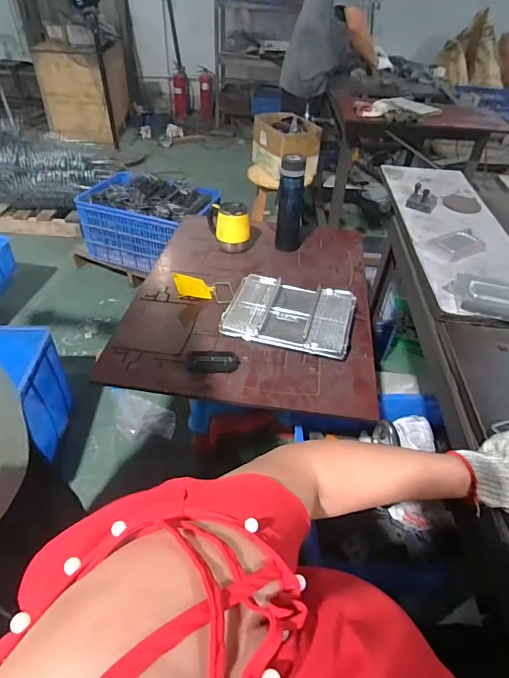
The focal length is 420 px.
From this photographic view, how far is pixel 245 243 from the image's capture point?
4.417ft

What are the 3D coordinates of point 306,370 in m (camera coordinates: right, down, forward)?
(0.120, 0.073, 0.976)

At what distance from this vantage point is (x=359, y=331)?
107.8 cm

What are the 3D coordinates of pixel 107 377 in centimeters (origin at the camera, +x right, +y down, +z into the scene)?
(-32.8, 8.5, 93.1)

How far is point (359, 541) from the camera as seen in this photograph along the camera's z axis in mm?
1052

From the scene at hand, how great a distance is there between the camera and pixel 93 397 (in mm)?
1619

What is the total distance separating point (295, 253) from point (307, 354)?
1.575 feet

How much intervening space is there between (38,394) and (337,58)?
2.278 m

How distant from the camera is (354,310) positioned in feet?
3.572

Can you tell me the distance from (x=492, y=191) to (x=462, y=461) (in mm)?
1022

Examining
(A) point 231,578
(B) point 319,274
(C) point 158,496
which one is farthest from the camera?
(B) point 319,274

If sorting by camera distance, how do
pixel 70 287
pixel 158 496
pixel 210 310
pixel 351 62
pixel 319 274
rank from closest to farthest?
pixel 158 496 → pixel 210 310 → pixel 319 274 → pixel 70 287 → pixel 351 62

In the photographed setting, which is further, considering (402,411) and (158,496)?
(402,411)

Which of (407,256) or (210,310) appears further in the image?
(210,310)

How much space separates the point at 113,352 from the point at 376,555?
2.677 feet

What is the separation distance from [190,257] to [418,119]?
40.72 inches

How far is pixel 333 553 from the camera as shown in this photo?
1.030 meters

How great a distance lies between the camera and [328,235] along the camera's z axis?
4.865ft

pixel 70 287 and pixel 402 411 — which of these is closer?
pixel 402 411

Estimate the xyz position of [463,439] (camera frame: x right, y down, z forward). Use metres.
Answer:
(0.298, 0.143, 0.596)

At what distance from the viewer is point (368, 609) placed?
0.280 metres

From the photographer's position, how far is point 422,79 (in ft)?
7.418

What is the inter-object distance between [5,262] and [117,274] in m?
0.561
